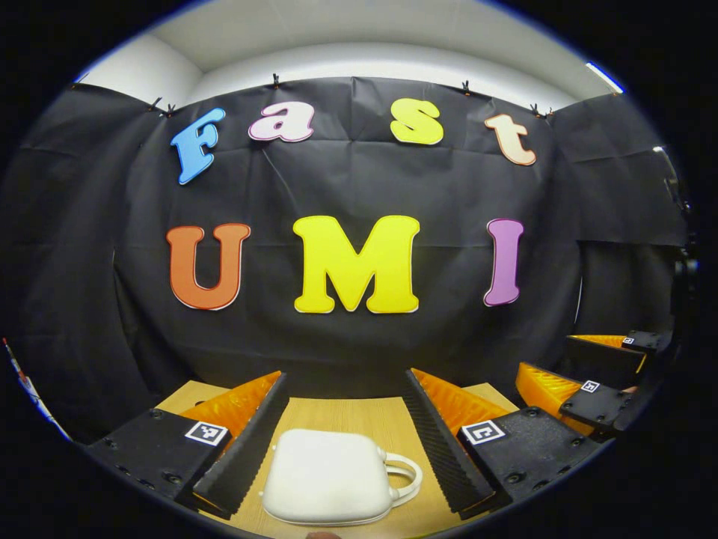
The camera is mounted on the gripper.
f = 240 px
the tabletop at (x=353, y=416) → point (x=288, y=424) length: 7 inches
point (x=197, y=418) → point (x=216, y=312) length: 25 inches
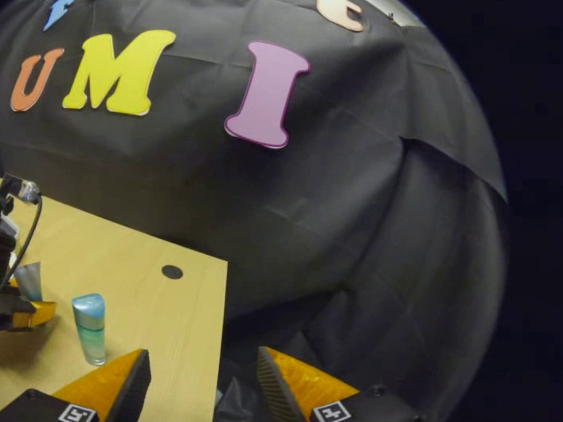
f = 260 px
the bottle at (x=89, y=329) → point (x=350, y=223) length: 30 inches
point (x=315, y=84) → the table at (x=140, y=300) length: 30 inches
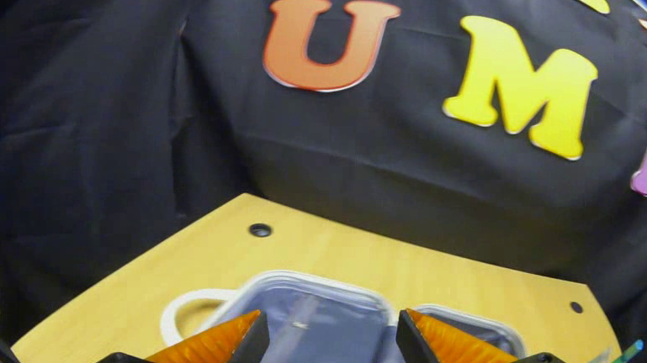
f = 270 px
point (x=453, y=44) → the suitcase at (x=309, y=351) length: 25 inches
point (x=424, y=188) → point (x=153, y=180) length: 28 inches
